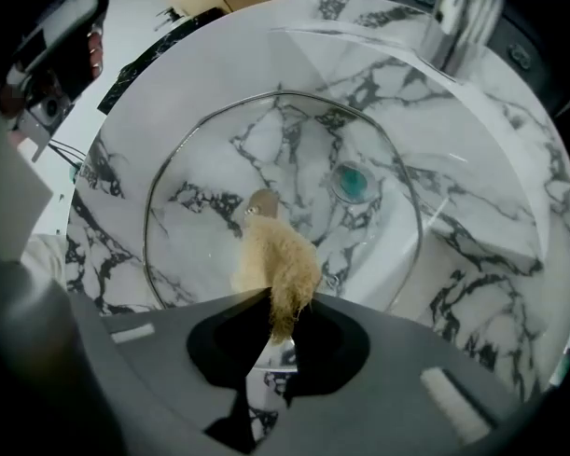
Distance, pixel (201,238) to the knob located at (261,205)? [inches] 4.1 in
Depth of pixel (201,238) from the viewer? [inches] 7.6 in
I want to know how far pixel (404,225) is from the camera. [inches] 5.7 in
Estimate how far from the lens the knob located at (261,205) is. [inches] 7.2 in
the depth at pixel (246,186)? [inches] 7.6 in
Estimate how far from the lens pixel (387,221) is. [inches] 6.0 in
Pixel (202,281) is how far from the camera? [inches] 7.2 in
